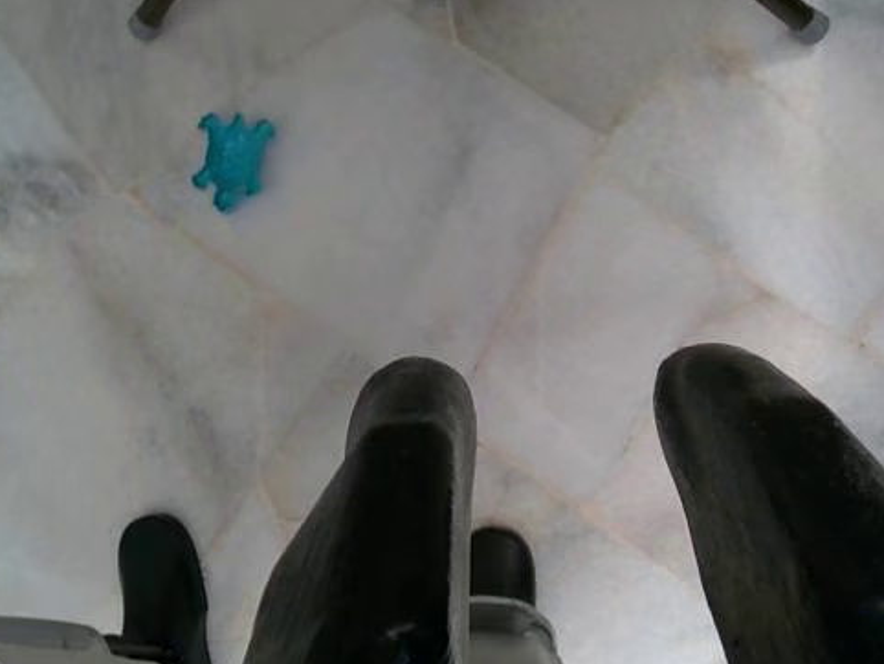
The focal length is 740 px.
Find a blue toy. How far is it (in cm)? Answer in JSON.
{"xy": [230, 156], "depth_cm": 67.1}
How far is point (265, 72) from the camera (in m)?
0.70
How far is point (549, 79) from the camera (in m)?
0.68
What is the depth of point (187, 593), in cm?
63.4
